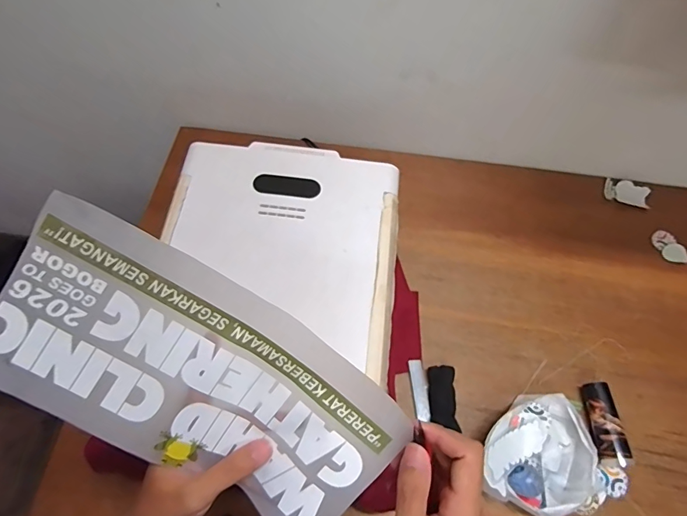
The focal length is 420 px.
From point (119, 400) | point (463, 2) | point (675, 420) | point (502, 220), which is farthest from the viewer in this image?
point (502, 220)

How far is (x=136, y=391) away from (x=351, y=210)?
0.524 metres

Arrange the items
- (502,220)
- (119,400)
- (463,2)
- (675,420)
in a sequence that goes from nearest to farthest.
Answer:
(119,400) < (675,420) < (463,2) < (502,220)

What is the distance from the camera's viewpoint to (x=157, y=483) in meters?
0.289

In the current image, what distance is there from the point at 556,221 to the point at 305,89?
26.04 inches

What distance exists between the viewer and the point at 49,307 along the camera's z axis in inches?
10.25

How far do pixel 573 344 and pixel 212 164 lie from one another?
79.5 centimetres

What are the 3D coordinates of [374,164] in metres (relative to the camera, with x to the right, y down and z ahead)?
(0.059, -0.175, 0.813)

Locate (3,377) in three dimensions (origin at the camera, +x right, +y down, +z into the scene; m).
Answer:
(-0.221, 0.078, 0.261)

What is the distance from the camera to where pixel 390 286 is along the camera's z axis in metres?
0.706

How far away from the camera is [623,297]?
914 mm

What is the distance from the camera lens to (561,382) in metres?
0.807

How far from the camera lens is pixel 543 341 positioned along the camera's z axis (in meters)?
0.851

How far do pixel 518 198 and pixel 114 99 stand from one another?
1257 millimetres

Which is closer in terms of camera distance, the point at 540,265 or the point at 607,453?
the point at 607,453

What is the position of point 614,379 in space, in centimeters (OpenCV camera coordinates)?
(52.9, 23.8, 81.7)

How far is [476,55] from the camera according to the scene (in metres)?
0.963

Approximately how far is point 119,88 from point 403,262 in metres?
1.087

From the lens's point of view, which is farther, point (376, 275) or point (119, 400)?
point (376, 275)

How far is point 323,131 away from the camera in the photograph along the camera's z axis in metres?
1.088

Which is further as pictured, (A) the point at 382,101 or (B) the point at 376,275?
(A) the point at 382,101

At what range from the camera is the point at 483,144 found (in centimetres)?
108.0

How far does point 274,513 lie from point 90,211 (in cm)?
24.8
